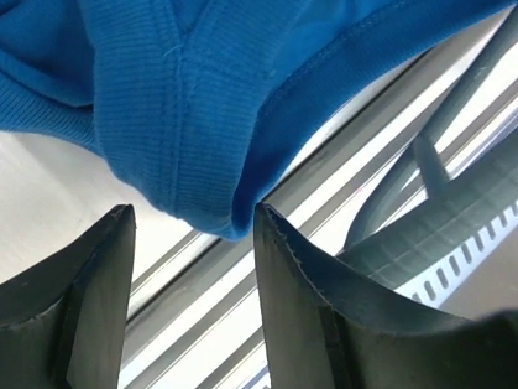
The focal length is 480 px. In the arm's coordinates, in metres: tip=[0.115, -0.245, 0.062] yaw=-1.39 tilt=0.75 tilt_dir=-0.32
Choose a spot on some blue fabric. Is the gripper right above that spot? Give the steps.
Blue fabric: pixel (167, 13)
Spot straight below the gripper: (192, 215)
Error right in the picture ≈ -0.011 m
Error up in the picture ≈ 0.059 m
Picture right, in the arm's axes = (cos(yaw), sin(yaw)) = (cos(-1.39), sin(-1.39)) = (0.180, -0.984)
Picture up, in the arm's axes = (-sin(yaw), cos(yaw)) = (0.984, 0.180)
Move = error right · picture right + error up · picture up = -0.011 · (0.180, -0.984) + 0.059 · (0.984, 0.180) = (0.056, 0.021) m
Target = tip + move = (0.115, -0.245) + (0.056, 0.021) = (0.171, -0.224) m
Distance to move = √(0.056² + 0.021²) = 0.060 m
Lined up (within 0.02 m)? 0.060 ≥ 0.02, so no
